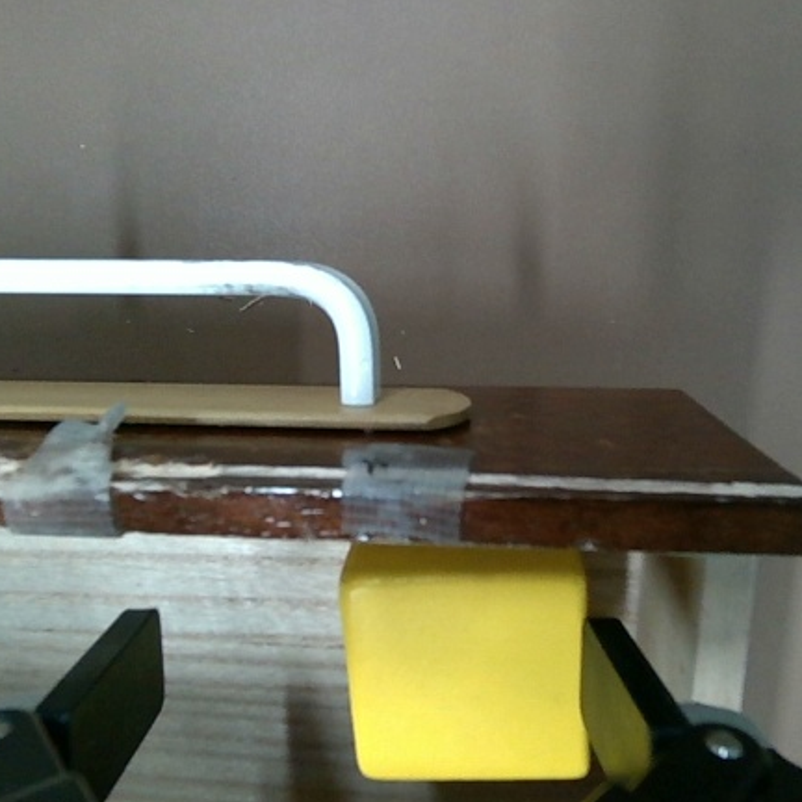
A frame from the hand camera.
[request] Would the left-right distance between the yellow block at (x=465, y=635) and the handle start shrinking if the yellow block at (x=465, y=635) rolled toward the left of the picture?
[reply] yes
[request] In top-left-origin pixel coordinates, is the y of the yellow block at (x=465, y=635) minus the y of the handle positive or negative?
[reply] positive
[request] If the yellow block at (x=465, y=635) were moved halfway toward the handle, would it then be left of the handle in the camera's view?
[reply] no
